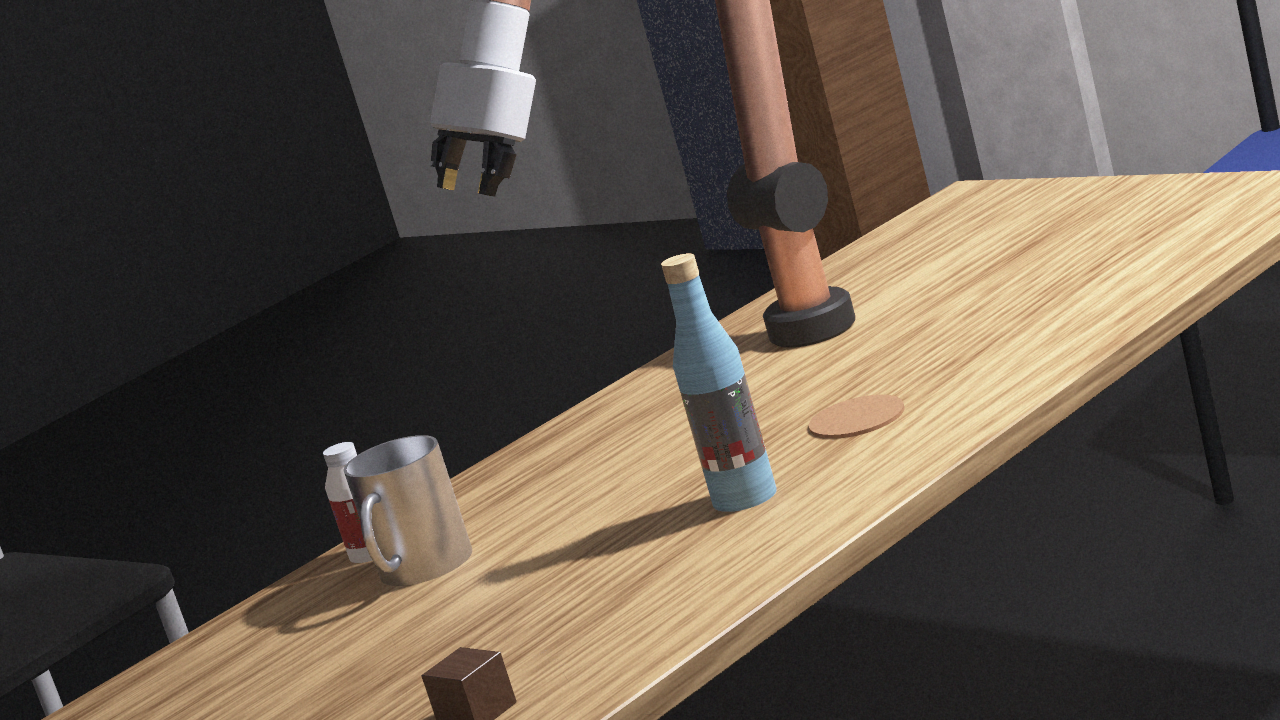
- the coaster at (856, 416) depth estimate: 2.13 m.
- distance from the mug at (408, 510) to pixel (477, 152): 4.30 m.
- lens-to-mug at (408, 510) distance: 2.02 m.
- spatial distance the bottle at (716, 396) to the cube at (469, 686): 0.39 m.
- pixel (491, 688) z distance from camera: 1.73 m.
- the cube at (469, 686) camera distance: 1.71 m.
